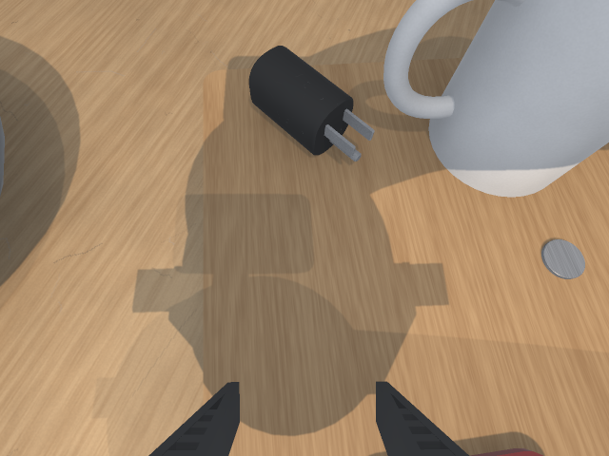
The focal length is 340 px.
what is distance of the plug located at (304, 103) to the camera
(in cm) 14.8 cm
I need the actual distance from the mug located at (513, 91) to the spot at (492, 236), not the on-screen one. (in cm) 6.6 cm
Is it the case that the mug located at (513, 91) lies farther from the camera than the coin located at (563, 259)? No
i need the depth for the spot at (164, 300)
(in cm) 14.4 cm
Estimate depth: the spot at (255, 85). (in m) 0.159 m
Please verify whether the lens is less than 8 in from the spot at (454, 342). Yes
